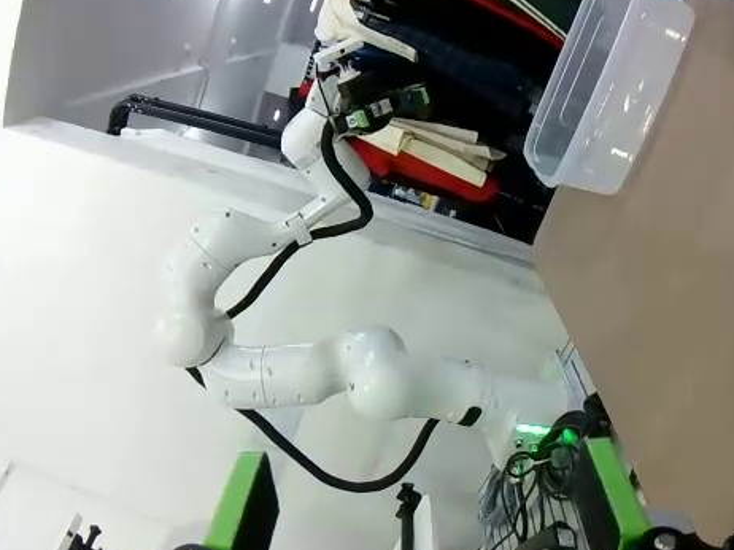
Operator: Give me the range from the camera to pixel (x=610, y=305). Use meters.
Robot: Maybe 0.669 m.
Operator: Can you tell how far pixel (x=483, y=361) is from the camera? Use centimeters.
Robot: Looks like 218.1 cm.
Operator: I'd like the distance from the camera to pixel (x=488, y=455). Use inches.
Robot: About 87.7 in.
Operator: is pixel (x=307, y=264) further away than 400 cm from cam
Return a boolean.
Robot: False
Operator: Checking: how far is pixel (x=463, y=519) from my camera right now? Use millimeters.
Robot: I'd estimate 2352 mm.
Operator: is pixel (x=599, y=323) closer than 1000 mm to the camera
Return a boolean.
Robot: True
